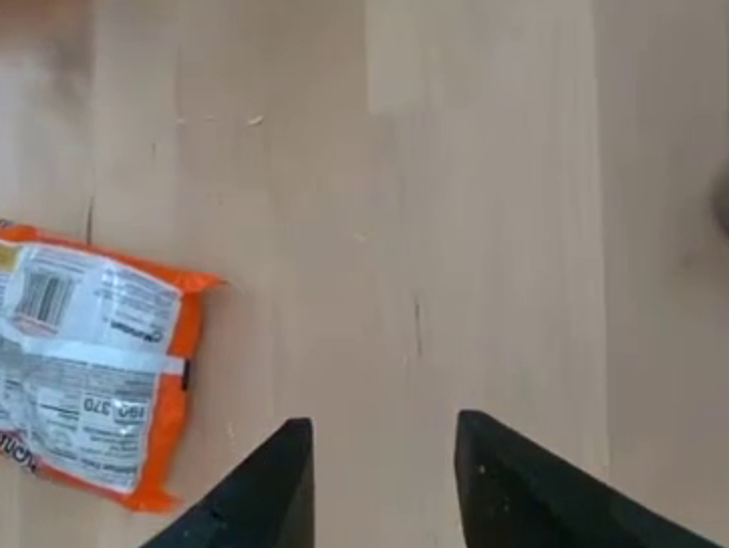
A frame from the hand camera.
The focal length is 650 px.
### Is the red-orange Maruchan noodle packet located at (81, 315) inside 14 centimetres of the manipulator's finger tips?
No.

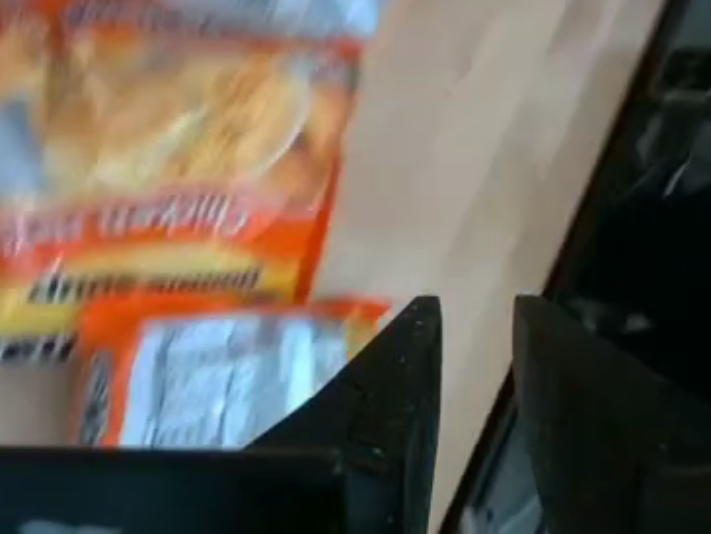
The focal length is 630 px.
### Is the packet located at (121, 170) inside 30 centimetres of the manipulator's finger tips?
Yes.

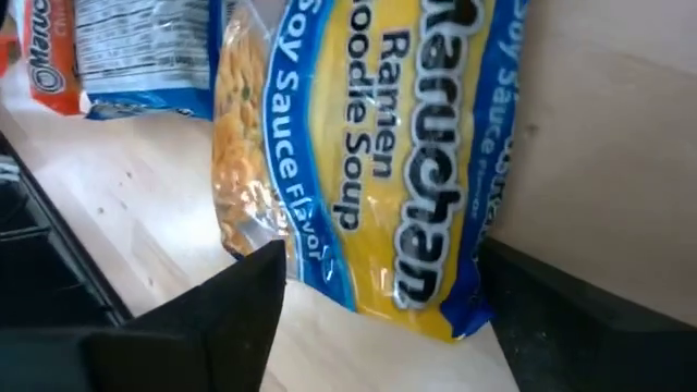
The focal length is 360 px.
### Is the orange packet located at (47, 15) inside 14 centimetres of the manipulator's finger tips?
No.

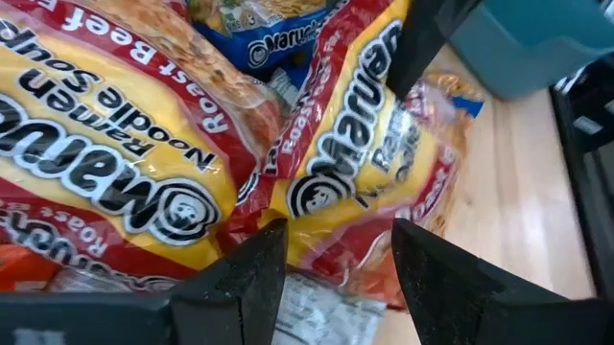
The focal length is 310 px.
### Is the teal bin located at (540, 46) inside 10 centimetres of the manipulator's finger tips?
No.

